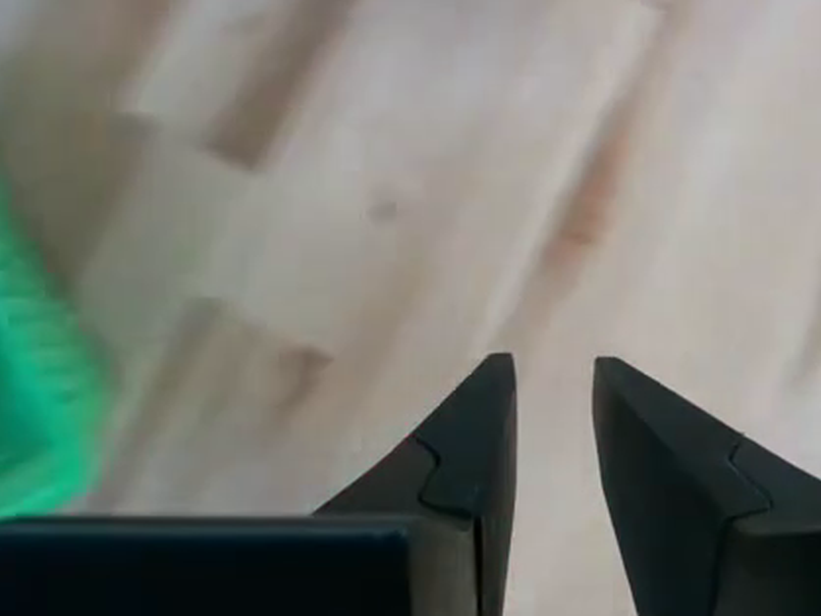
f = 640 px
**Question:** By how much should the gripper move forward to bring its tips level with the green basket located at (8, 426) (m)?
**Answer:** 0.054 m

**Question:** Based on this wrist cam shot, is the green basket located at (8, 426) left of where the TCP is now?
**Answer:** yes

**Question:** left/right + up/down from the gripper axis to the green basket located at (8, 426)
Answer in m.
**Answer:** 0.145 m to the left, then 0.044 m down

